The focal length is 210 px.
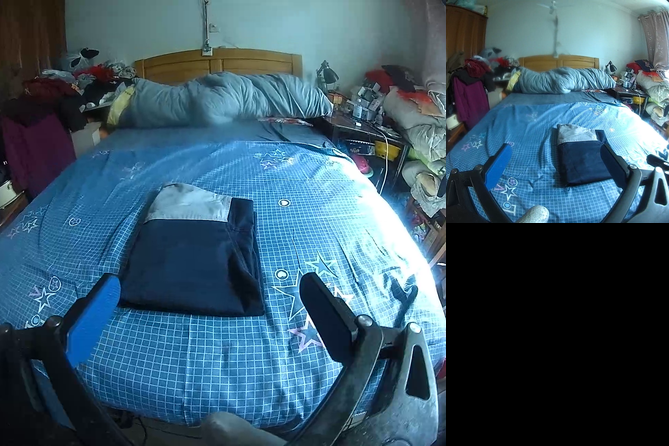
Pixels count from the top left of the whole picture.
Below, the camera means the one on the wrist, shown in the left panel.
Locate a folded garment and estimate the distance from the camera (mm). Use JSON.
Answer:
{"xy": [194, 254], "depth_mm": 384}

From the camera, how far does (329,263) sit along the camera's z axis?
0.39 metres

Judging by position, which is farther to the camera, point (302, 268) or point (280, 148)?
point (280, 148)

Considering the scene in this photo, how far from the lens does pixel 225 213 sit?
47.6 centimetres

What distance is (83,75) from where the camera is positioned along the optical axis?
1.16 metres

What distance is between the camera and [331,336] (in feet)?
0.24

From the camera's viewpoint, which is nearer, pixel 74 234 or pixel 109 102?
pixel 74 234

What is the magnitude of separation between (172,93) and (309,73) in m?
1.19

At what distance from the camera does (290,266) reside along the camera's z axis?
0.39 m

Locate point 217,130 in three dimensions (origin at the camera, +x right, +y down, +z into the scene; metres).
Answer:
(-0.028, -0.512, 1.090)

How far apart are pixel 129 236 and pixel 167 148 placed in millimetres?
571

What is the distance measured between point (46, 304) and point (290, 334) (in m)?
0.48

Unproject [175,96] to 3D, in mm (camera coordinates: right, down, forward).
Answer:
(-282, -783, 1111)

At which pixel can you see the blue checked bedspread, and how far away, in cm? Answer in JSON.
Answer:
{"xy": [297, 172], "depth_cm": 69.1}

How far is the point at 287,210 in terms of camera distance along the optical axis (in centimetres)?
52.9

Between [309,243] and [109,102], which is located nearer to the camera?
[309,243]

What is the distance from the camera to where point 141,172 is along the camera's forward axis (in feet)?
2.36

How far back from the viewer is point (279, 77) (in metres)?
1.11

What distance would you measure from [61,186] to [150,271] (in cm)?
67.6
